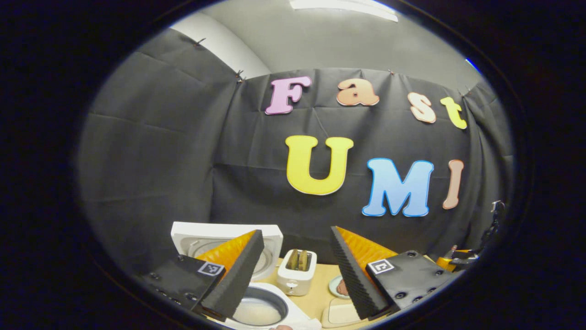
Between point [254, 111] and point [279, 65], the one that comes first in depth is point [254, 111].
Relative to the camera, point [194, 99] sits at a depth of 654 millimeters.
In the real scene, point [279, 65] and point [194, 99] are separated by 1983 millimeters, point to point.
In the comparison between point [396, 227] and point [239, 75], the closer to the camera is point [396, 227].
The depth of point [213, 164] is 873 millimeters.
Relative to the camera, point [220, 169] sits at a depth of 873 millimeters.
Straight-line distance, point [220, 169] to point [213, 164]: 74 millimeters.
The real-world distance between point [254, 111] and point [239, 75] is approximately 546 millimeters.
